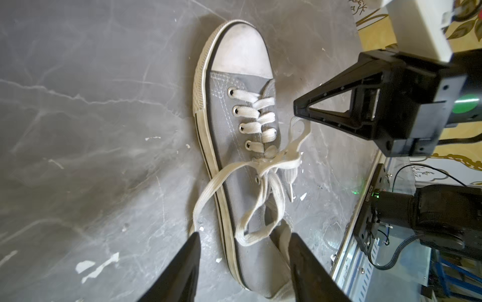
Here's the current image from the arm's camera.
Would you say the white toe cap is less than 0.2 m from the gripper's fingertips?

Yes.

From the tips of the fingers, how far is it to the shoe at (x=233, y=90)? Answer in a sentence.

The distance from the fingertips to the shoe is 0.113 m.

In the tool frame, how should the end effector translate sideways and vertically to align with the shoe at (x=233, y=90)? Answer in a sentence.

To center the shoe at (x=233, y=90) on the tool axis, the gripper moves 0.008 m left and 0.061 m up.

